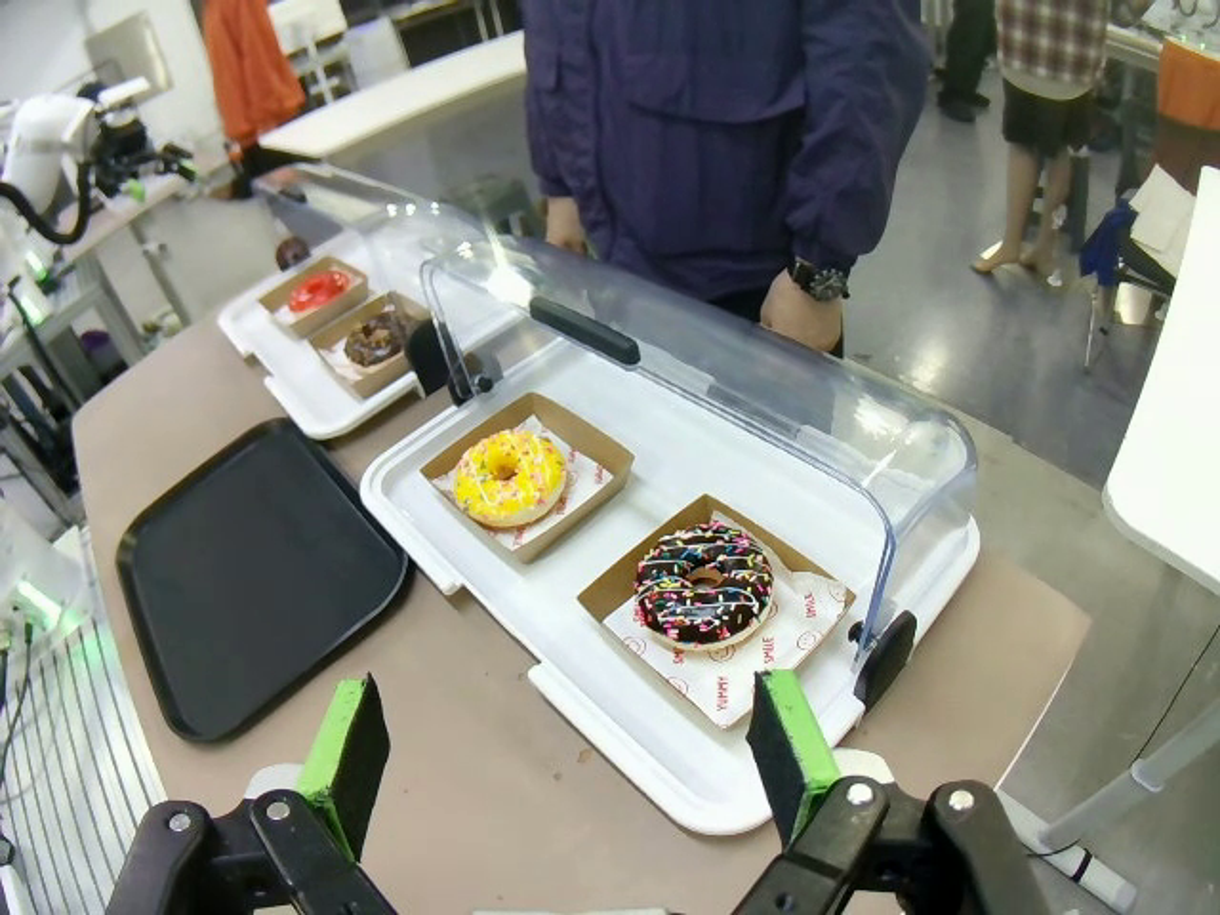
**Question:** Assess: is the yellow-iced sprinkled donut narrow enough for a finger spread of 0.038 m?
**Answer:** no

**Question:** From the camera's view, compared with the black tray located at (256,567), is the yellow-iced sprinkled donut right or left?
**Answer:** right

